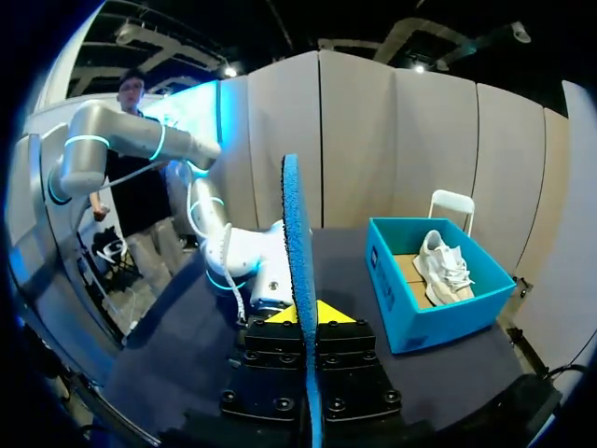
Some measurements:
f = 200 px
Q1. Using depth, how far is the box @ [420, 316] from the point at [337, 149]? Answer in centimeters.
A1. about 141 centimetres

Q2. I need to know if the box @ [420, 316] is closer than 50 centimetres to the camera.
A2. yep

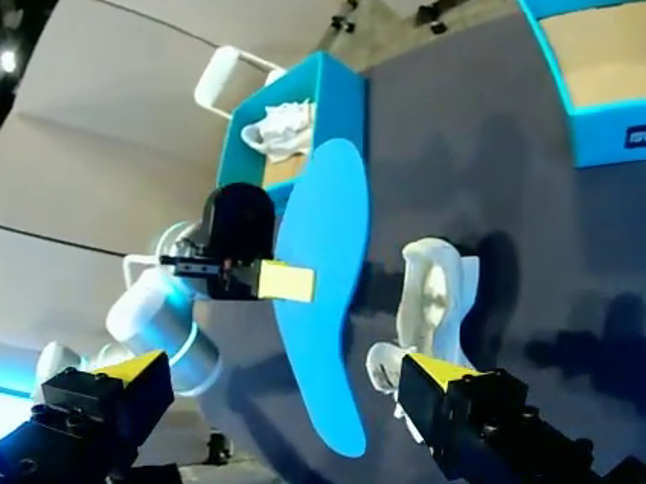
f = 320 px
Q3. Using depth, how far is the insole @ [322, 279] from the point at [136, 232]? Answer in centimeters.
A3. about 166 centimetres

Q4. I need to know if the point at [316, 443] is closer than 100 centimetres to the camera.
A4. yep

